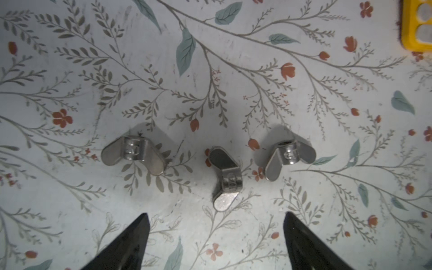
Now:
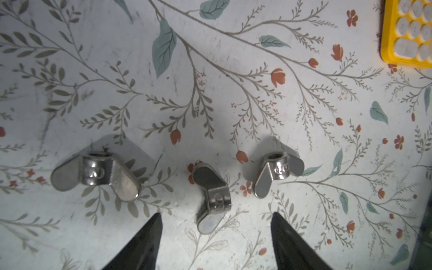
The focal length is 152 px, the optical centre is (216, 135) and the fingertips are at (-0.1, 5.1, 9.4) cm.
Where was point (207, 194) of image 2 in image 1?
[221, 175]
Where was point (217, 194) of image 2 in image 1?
[230, 174]
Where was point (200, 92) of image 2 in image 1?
[215, 86]
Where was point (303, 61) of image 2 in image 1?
[313, 55]
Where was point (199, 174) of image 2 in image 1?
[214, 155]
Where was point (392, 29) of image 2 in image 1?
[413, 15]
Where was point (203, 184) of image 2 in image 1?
[217, 165]
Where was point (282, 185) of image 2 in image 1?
[294, 172]
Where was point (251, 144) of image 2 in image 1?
[262, 133]
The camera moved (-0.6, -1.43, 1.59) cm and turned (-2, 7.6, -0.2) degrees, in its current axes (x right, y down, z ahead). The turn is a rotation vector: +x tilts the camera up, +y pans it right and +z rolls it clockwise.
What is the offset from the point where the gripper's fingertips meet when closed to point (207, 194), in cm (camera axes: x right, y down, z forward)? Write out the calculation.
Same point in image 1: (221, 175)
Lens distortion: small
Without the rotation = (221, 175) rotated by (2, -7.6, 0.2) degrees = (201, 170)
Parallax in y = 170 − 194 = -24 px
Pixels from centre = 170 − 135 = 35 px
Depth = (focal length × move down − pixels from centre × move ahead) / parallax = (152 × (-1.43) − 35 × 1.59) / (-24) = (-217.36 − 55.65) / (-24) = -273.01 / (-24) = 11.4 cm
Right of the camera ≈ -0.7 cm
Down from the camera ≈ 4.2 cm
From the fingertips = (right, down, depth) − fingertips = (-0.7, 4.2, 11.4) − (-0.1, 5.1, 9.4) = (-0.6, -0.9, 2.0) cm
Is that point where the fingertips would close? no
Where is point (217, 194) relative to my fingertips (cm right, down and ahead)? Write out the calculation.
Same point in image 1: (230, 174)
Lens distortion: small
Without the rotation = (230, 174) rotated by (2, -7.6, 0.2) degrees = (210, 168)
Parallax in y = 168 − 194 = -26 px
Pixels from centre = 168 − 135 = 33 px
Depth = (focal length × move down − pixels from centre × move ahead) / parallax = (152 × (-1.43) − 33 × 1.59) / (-26) = (-217.36 − 52.47) / (-26) = -269.83 / (-26) = 10.4 cm
Right of the camera ≈ 0.1 cm
Down from the camera ≈ 3.8 cm
From the fingertips = (right, down, depth) − fingertips = (0.1, 3.8, 10.4) − (-0.1, 5.1, 9.4) = (0.2, -1.3, 1.0) cm
Is that point where the fingertips would close? maybe
